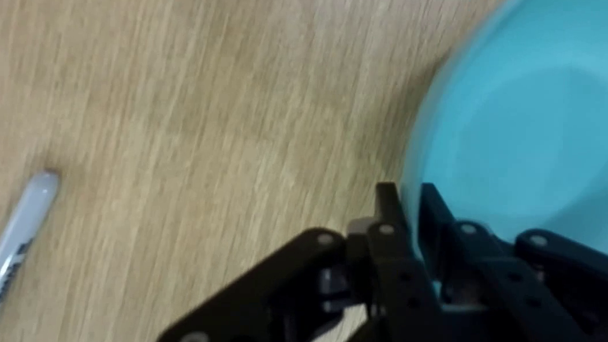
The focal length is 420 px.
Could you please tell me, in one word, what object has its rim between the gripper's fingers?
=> Bowl
Checking: how far is the point at (279, 43) from my camera right now? Roughly is fine.
=> Somewhere near 7 inches.
How far away from the viewer does the point at (409, 4) sit? Roughly is fine.
=> Around 7 inches.
Estimate the real-world distance between the grey marker located at (6, 259) and the teal bowl located at (537, 134). Roughly is fine.
=> About 9 inches apart.
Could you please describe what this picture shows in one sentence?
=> A black gripper has its fingers around the rim of a teal bowl on a light wood-grain surface, with a grey marker lying at the left edge.
For this image, determine the depth of the teal bowl located at (537, 134). Roughly is fine.
=> About 7 inches.
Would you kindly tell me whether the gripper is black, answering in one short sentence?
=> Yes, the gripper is black.
